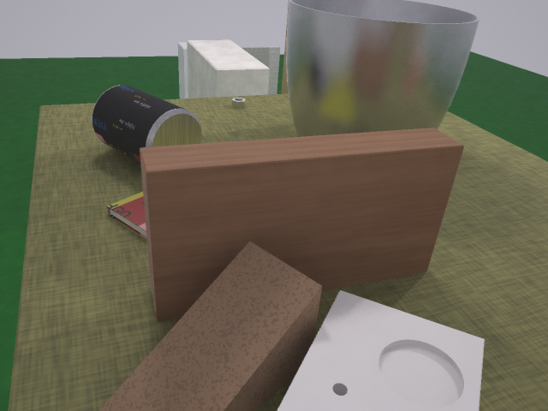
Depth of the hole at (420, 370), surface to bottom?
Approximately 0.3 cm
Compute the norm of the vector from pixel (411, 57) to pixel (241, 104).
Approximately 31.0 cm
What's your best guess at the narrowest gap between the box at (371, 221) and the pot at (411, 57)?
Approximately 13.8 cm
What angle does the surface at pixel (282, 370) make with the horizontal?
Approximately 90°
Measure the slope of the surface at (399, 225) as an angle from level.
Approximately 90°
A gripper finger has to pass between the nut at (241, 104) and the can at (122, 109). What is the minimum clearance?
Approximately 17.5 cm
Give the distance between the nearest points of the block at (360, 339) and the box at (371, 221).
Approximately 4.4 cm
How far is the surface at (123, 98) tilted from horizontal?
Approximately 25°
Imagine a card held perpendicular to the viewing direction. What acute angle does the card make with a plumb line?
Approximately 30°
